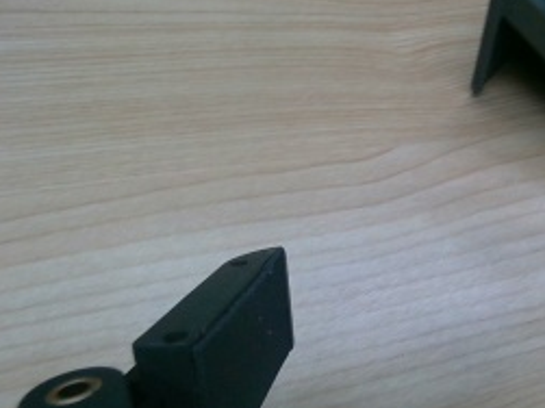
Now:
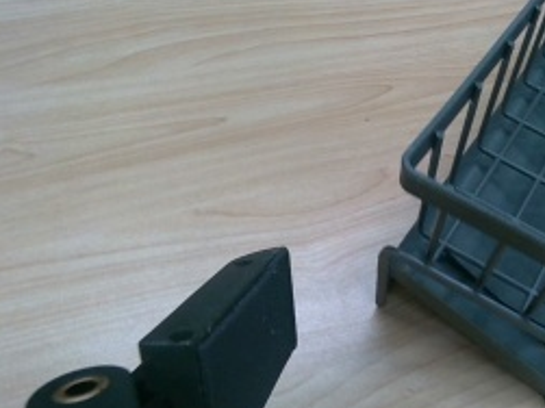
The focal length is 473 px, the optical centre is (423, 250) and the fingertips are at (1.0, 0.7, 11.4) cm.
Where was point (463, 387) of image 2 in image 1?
out of view
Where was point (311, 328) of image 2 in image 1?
[391, 107]
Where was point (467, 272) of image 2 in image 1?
out of view
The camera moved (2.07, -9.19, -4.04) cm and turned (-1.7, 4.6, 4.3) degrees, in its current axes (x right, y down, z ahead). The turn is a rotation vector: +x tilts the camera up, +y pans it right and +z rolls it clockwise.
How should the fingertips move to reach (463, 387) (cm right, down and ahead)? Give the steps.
Same point in image 1: out of view, so can't triangulate
Depth by eye ≈ 20.8 cm
Right of the camera = (x - centre x) × depth / focal length = (463 - 423) × 20.8 / 473 = 1.8 cm
Down from the camera = (y - centre y) × depth / focal length = (387 - 250) × 20.8 / 473 = 6.0 cm
Offset = (right, down, depth) - fingertips = (1.8, 6.0, 20.8) - (1.0, 0.7, 11.4) = (0.8, 5.3, 9.4) cm
If I closed now, would that point be between the fingertips? no
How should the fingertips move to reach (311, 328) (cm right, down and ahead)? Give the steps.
Same point in image 1: (391, 107)
Lens distortion: small
Corrected for the turn = (391, 107) rotated by (1.7, -4.6, -4.3) degrees = (341, 94)
Parallax in y = 94 - 328 = -234 px
Pixels from centre = 94 - 250 = -156 px
Depth = (focal length × move down - pixels from centre × move ahead) / parallax = (473 × (-9.19) - (-156) × (-4.04)) / (-234) = (-4346.87 - 630.24) / (-234) = -4977.11 / (-234) = 21.3 cm
Right of the camera = (x - centre x) × depth / focal length = (311 - 423) × 21.3 / 473 = -5.0 cm
Down from the camera = (y - centre y) × depth / focal length = (328 - 250) × 21.3 / 473 = 3.5 cm
Offset = (right, down, depth) - fingertips = (-5.0, 3.5, 21.3) - (1.0, 0.7, 11.4) = (-6.0, 2.8, 9.9) cm
If I closed now, would that point be between the fingertips? no
